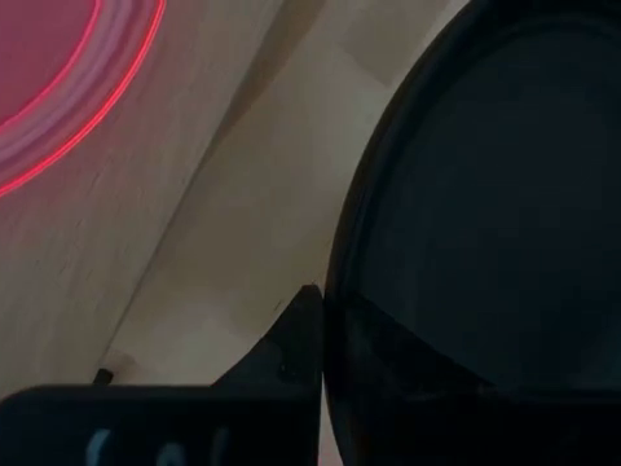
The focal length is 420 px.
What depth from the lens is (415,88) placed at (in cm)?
10.5

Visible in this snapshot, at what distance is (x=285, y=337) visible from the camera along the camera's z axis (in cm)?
7.5

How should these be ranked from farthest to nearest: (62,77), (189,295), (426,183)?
(189,295)
(426,183)
(62,77)

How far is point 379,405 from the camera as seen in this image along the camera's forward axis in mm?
66

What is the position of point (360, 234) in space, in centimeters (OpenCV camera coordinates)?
(1.2, 0.1, 10.5)

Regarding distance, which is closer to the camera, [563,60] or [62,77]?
[62,77]

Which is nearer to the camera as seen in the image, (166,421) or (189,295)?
(166,421)

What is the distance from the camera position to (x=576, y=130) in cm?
14.5

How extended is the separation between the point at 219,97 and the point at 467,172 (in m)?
0.08

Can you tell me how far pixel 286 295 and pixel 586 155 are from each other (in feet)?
0.58

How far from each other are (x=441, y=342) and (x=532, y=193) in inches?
2.31

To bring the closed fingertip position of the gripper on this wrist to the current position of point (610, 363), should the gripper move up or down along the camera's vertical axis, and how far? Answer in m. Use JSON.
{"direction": "down", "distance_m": 0.031}

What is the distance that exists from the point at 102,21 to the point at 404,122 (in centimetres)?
8.1

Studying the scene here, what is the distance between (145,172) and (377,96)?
0.22m

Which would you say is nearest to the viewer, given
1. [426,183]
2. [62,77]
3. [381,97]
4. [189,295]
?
[62,77]

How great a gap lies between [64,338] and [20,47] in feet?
0.24

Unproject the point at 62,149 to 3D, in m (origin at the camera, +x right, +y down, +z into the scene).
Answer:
(-0.060, -0.020, 0.098)

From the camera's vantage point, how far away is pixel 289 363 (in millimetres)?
66

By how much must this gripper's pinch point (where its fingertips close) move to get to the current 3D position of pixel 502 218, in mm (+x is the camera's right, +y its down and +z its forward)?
(57, -25, 30)

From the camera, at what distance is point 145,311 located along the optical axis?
0.24 meters

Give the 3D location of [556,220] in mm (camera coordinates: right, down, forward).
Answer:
(86, -4, 149)

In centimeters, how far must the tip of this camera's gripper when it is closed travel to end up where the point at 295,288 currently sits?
16.2

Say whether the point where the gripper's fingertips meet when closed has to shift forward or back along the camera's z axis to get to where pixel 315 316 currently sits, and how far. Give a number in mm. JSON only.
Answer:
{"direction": "back", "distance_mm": 24}

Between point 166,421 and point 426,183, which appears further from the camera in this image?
point 426,183

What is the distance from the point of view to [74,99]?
10.0 cm

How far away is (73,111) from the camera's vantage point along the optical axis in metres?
0.10

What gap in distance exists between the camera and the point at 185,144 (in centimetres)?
11.0
